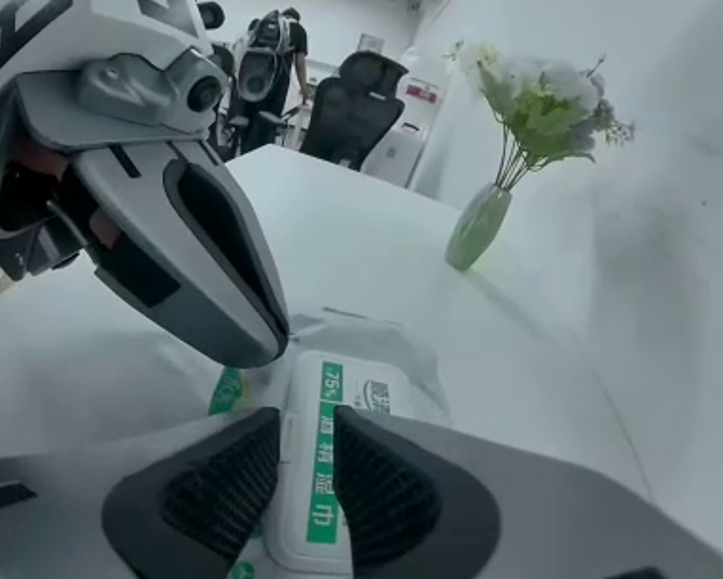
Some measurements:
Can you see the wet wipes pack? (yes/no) Yes
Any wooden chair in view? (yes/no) No
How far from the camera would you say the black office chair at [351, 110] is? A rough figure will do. 1259 mm
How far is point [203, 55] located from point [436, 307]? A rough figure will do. 306 mm
